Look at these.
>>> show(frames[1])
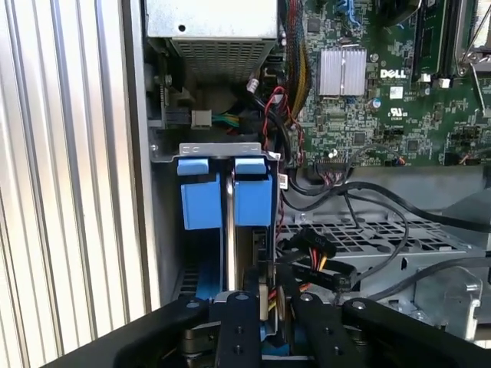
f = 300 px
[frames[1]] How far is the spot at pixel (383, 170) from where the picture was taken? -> ~12.8 in
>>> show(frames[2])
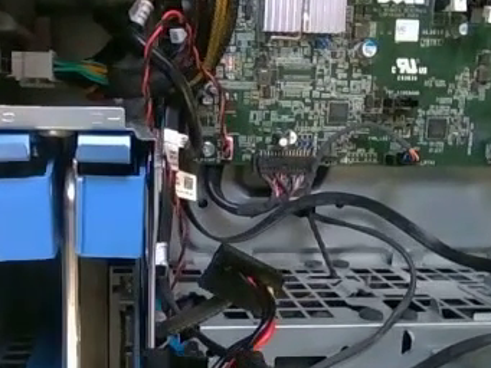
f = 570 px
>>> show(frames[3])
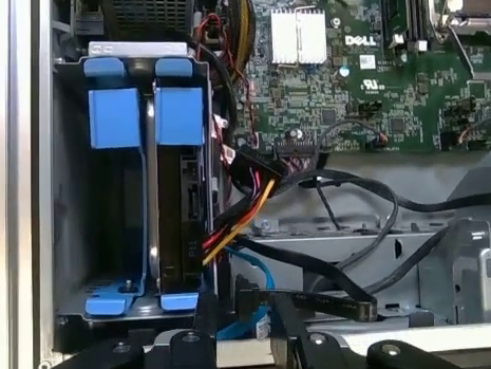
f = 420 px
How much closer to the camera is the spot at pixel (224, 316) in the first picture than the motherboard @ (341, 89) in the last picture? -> 9.7 in
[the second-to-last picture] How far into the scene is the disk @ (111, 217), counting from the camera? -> ~6.8 in
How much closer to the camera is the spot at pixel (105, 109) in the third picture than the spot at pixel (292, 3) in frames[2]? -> 4.9 in
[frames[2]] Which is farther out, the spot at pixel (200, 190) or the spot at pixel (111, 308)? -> the spot at pixel (200, 190)
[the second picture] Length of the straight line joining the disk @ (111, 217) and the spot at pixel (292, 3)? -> ~7.1 in
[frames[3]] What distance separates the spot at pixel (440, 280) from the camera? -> ~9.3 in
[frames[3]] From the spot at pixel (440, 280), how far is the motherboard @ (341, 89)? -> ~6.7 in
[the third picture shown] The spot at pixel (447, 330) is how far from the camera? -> ~7.4 in
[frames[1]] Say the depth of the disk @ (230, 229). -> ~7.1 in
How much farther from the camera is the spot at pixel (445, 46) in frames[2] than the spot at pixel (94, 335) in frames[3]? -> 6.2 in
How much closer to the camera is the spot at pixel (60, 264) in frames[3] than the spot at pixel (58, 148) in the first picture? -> 4.9 in
